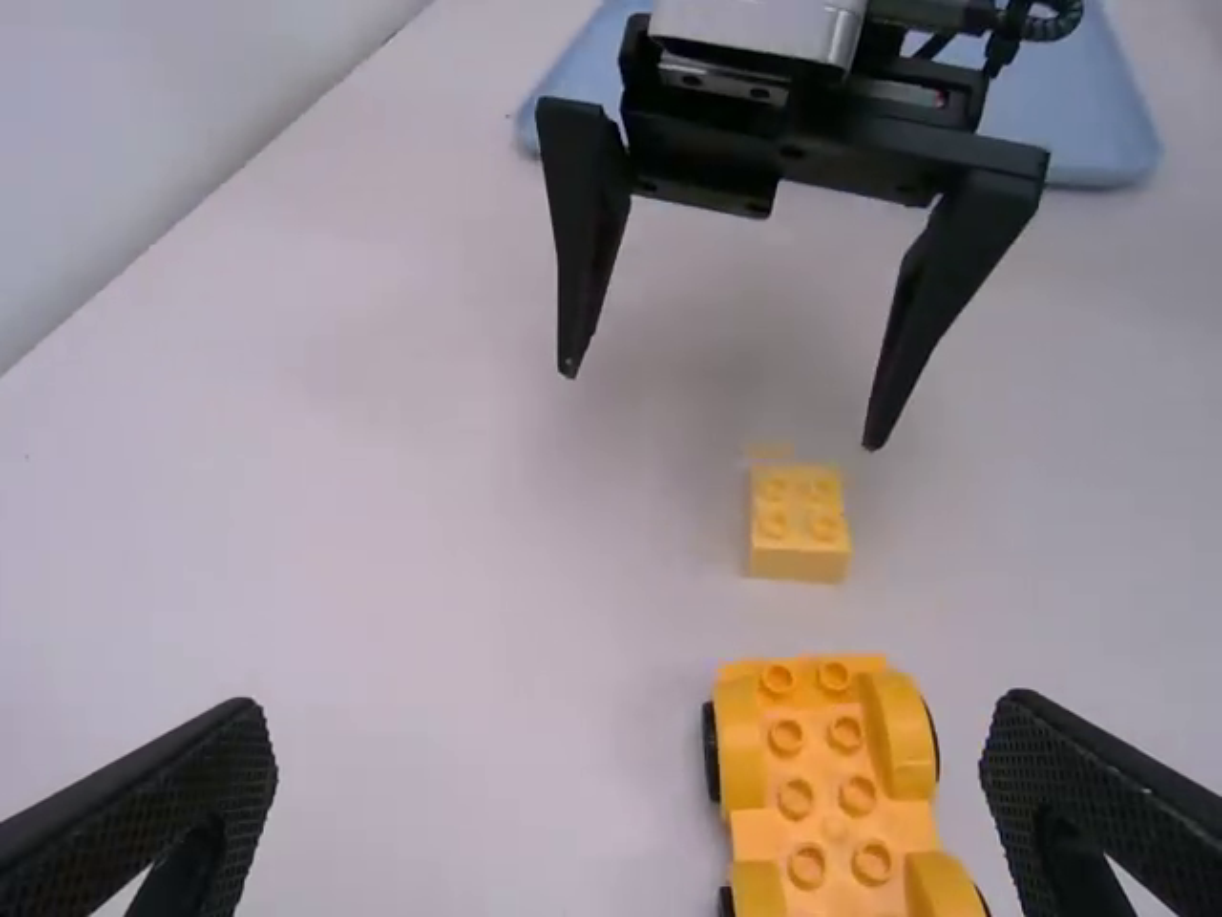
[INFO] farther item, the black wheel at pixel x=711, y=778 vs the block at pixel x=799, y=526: block
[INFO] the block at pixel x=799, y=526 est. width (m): 0.031
